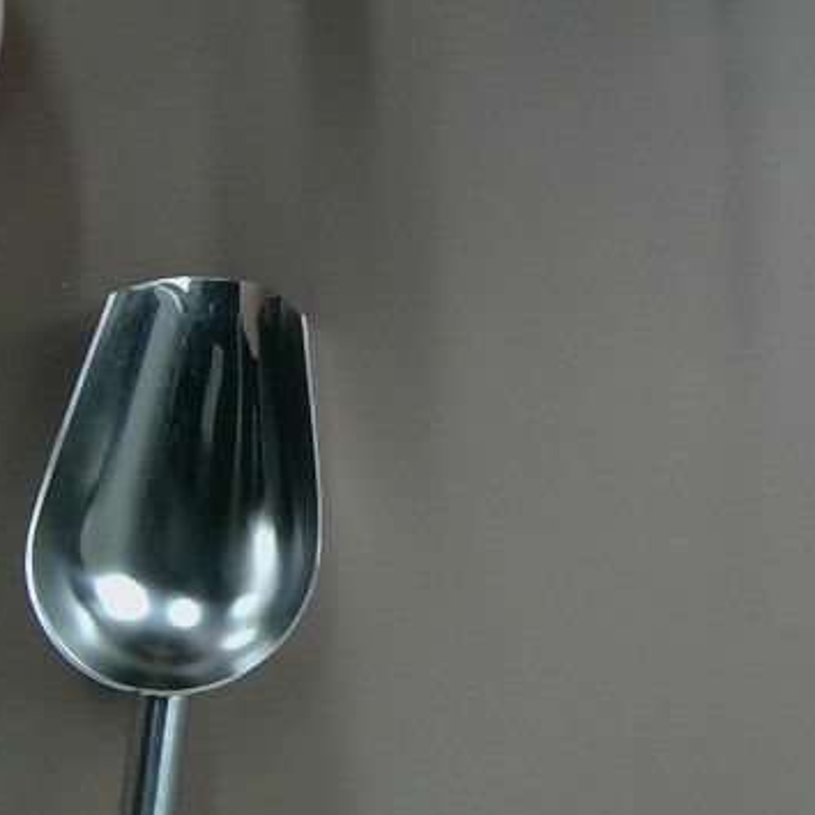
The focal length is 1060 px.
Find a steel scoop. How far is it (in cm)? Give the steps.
Pixel: (173, 537)
Edges: (28, 582), (265, 657)
Size in the image = √((265 - 28)² + (657 - 582)²) = 249 px
True size ≈ 8.2 cm
Depth = focal length · true size / size in the image = 1060 · 8.2 / 249 = 34.9 cm
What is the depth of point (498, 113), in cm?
38.8
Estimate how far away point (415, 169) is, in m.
0.389
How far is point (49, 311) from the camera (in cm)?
39.1
